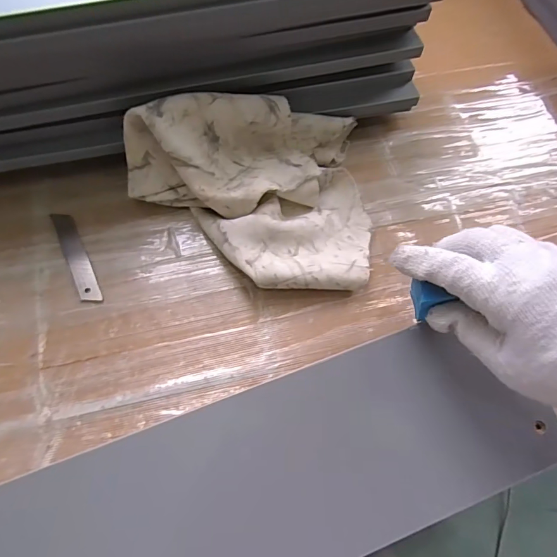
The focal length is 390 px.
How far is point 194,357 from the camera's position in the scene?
31.6 cm

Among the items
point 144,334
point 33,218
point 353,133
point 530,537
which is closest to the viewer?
point 144,334

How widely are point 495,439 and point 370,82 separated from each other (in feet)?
1.13

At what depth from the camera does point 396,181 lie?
388 mm

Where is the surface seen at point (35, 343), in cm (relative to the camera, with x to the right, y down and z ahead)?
(-19.6, 5.2, 31.3)

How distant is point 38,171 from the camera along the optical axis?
14.45 inches

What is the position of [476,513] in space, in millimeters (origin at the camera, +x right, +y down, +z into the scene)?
(508, 601, 997)

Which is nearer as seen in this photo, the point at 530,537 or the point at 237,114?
the point at 237,114

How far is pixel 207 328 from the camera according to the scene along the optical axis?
1.070 feet

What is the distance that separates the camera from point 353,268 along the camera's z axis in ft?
1.09

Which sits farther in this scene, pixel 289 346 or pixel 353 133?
pixel 353 133

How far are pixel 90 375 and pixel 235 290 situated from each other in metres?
0.13

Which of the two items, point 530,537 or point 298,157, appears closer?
point 298,157

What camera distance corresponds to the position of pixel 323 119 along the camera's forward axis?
1.216 feet

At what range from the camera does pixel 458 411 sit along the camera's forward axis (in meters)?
0.29

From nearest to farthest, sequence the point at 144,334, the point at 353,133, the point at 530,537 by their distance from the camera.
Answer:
the point at 144,334, the point at 353,133, the point at 530,537

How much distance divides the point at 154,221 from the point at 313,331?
17.9 cm

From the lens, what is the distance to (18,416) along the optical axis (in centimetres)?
29.4

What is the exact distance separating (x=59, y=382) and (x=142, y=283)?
0.10 meters

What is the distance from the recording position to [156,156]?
0.34 meters

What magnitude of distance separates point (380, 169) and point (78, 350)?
1.059 ft

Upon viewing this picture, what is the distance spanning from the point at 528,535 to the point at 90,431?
1.09 m

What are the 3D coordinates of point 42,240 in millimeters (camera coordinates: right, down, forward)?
(-214, -35, 353)
